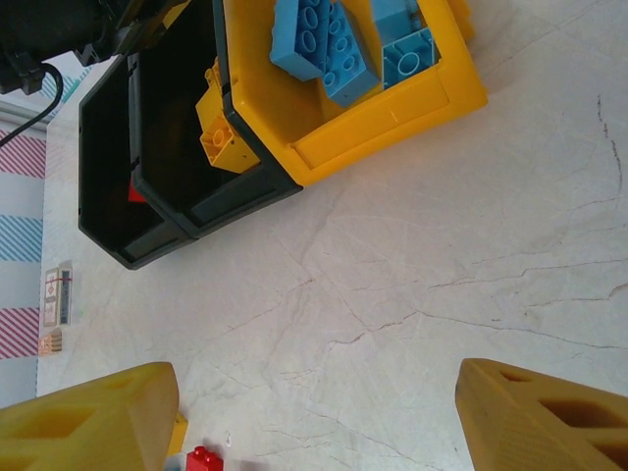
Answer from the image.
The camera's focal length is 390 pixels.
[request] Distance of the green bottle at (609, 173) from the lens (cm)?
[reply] No green bottle visible
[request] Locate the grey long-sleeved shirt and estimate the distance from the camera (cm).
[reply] Not found
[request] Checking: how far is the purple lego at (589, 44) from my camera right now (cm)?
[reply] Purple lego not visible
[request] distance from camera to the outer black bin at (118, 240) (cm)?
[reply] 39.1 centimeters
